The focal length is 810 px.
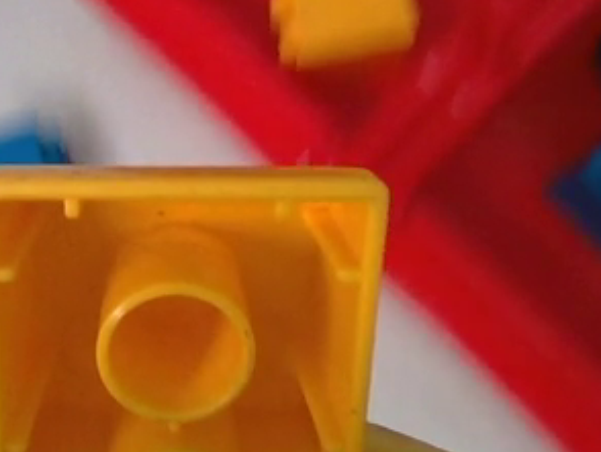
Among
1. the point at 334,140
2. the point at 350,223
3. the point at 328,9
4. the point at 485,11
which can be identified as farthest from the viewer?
the point at 328,9

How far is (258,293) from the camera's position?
74 mm

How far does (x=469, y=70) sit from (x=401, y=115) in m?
0.021

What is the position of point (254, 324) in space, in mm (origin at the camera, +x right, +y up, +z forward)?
(-4, -9, 74)

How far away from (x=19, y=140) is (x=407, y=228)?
0.126 metres

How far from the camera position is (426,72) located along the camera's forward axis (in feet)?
0.710

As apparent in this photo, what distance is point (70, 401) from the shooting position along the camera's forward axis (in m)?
0.073

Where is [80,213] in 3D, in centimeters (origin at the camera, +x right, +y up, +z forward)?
(-1.8, 0.1, 6.6)

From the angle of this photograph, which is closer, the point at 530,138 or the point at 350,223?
the point at 350,223

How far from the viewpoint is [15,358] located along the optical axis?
0.064 metres

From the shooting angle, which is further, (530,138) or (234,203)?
(530,138)

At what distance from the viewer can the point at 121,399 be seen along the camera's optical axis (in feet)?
0.205

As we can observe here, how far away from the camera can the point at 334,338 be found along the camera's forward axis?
69 millimetres

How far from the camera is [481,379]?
0.284 m

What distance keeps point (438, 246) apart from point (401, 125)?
0.127 ft

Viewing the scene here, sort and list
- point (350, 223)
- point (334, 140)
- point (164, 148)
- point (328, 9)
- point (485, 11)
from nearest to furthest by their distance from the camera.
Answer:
point (350, 223) < point (485, 11) < point (334, 140) < point (328, 9) < point (164, 148)

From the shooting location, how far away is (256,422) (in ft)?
0.244

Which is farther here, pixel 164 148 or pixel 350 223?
pixel 164 148

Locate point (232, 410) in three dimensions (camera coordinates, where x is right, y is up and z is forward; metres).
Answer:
(-0.006, -0.016, 0.074)

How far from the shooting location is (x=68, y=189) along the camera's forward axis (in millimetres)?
59

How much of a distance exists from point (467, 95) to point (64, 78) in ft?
0.495

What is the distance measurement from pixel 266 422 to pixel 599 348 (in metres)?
0.233
